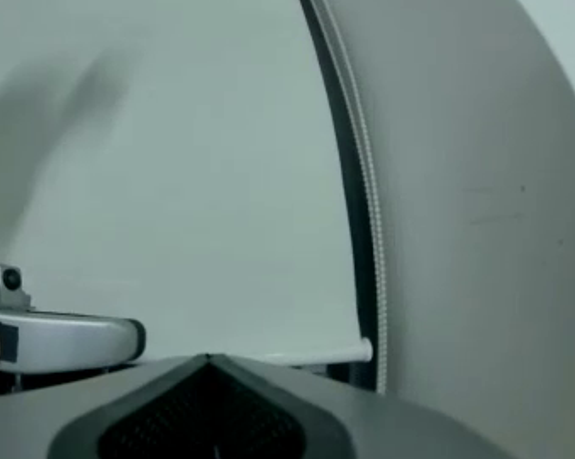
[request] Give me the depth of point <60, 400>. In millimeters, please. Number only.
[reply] 44
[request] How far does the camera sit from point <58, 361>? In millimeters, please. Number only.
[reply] 83
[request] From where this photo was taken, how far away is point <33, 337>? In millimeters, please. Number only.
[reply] 77
